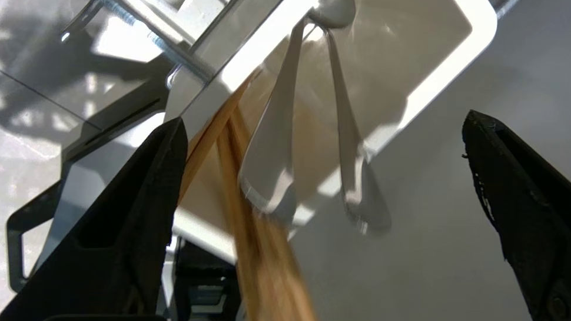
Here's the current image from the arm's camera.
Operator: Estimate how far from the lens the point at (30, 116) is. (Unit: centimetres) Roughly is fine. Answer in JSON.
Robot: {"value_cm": 72}
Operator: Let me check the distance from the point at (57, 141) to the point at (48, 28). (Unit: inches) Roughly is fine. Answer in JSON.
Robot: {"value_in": 8}
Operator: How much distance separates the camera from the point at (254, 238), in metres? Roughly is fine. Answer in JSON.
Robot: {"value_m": 0.18}
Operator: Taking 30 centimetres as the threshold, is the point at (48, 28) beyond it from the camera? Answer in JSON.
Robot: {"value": true}
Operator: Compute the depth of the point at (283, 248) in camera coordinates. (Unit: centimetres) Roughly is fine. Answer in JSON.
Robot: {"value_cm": 18}
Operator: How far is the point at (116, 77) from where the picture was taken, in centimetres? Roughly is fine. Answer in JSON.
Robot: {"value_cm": 71}
